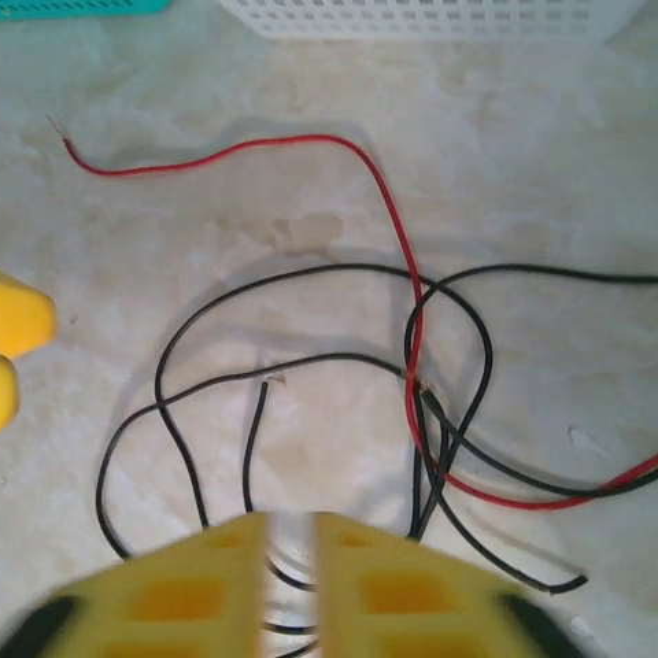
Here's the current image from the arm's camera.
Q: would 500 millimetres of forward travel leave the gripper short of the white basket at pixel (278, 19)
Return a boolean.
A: False
